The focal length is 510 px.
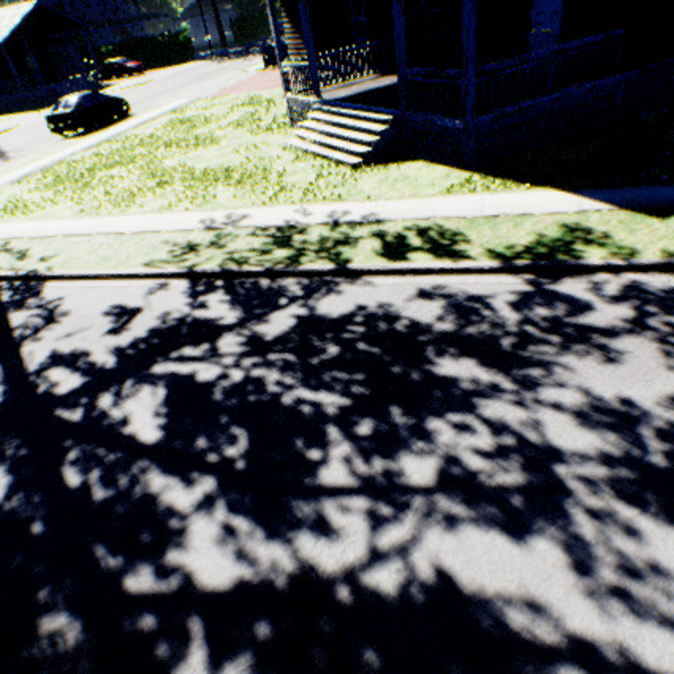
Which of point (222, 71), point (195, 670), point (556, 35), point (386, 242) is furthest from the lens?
point (222, 71)

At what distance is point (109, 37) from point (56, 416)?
277ft

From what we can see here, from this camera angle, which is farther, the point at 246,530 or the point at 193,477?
the point at 193,477

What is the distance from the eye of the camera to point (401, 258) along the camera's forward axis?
8856mm

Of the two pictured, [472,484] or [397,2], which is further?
[397,2]

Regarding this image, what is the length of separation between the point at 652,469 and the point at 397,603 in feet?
8.78

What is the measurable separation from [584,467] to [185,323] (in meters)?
6.19

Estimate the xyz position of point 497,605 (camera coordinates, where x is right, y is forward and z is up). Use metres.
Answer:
(1.23, 3.70, -2.06)

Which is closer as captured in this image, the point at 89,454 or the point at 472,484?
the point at 472,484

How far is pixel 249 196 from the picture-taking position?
44.1ft

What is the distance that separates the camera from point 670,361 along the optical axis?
5.75 metres

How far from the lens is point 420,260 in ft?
28.5

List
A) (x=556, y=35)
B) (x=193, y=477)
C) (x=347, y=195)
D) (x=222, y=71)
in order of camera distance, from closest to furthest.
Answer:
(x=193, y=477), (x=347, y=195), (x=556, y=35), (x=222, y=71)

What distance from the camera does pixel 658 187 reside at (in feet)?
31.9

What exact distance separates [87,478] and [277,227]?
6.94 meters

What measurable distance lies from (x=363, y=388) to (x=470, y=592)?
2.84m

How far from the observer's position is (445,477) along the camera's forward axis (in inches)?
190

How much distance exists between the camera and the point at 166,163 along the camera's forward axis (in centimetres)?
1839

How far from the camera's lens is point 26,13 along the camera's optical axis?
142 feet

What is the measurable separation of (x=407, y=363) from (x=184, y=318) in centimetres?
400

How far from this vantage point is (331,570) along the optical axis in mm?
4154

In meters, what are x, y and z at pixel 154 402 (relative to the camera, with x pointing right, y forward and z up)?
(-2.39, 6.58, -0.88)

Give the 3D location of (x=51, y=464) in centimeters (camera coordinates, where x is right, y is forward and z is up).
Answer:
(-336, 585, -151)
